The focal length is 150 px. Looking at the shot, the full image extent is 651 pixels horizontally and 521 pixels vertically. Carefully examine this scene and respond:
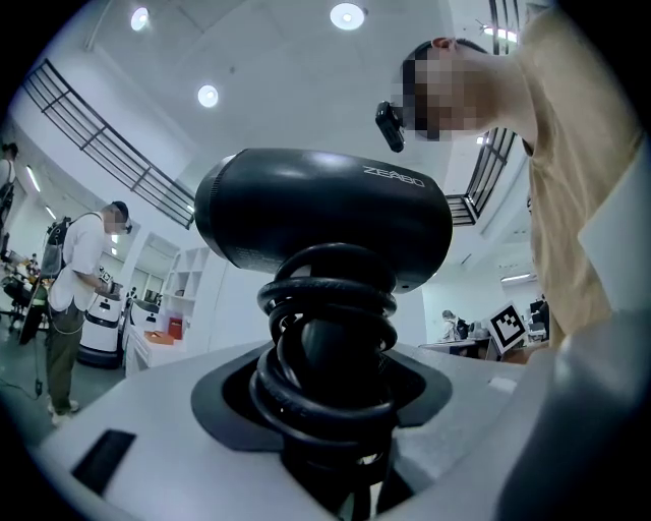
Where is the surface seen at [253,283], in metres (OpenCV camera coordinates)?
(-0.693, 0.212, 1.419)

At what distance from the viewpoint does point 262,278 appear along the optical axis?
1402mm

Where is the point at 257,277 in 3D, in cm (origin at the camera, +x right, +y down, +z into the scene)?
(-65.5, 15.3, 143.5)

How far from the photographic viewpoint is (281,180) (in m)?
0.07

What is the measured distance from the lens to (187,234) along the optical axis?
2.89m

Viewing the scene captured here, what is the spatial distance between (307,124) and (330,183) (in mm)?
4594

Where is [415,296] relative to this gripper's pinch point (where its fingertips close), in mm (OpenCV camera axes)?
(565, 167, 764)

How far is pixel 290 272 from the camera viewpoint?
0.08 metres

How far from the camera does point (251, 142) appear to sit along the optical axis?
134.92 inches

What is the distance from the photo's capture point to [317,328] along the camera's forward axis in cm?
7.2

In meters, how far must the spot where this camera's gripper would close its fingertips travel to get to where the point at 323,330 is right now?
0.04

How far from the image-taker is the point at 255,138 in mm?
3347

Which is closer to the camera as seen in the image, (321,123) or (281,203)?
(281,203)

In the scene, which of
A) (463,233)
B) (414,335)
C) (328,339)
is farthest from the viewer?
(463,233)

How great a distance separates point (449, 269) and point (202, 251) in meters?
4.62

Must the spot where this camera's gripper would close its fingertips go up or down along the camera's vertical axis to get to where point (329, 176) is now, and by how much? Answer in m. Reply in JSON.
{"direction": "up", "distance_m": 0.096}

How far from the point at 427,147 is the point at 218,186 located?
13.980 ft

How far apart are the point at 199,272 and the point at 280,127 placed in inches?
158.24

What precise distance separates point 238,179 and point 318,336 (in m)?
0.09

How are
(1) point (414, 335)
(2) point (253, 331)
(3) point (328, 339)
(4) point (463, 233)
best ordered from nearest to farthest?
(3) point (328, 339) → (1) point (414, 335) → (2) point (253, 331) → (4) point (463, 233)

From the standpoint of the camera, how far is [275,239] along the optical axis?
0.08 m

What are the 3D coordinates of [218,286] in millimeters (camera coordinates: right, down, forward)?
(-1226, 285, 1555)

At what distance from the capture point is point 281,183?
0.232ft

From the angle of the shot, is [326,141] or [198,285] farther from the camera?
[326,141]

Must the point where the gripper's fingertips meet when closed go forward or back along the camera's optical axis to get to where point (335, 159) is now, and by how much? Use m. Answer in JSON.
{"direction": "back", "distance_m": 0.034}

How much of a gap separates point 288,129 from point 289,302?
480.0cm

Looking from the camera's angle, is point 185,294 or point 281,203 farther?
point 185,294
